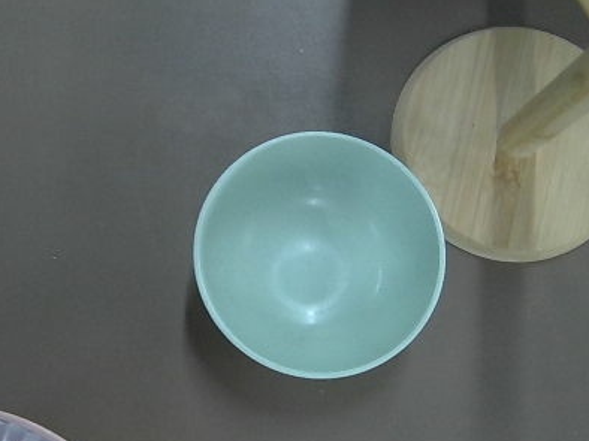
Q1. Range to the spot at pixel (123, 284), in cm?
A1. Approximately 41.4 cm.

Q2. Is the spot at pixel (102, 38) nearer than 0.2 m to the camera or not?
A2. no

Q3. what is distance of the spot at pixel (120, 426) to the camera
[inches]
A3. Roughly 15.6 in.

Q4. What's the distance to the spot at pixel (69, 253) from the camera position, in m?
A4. About 0.415 m from the camera.

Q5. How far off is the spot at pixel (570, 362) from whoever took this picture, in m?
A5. Somewhere near 0.429 m.

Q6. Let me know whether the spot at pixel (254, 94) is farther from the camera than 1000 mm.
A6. no

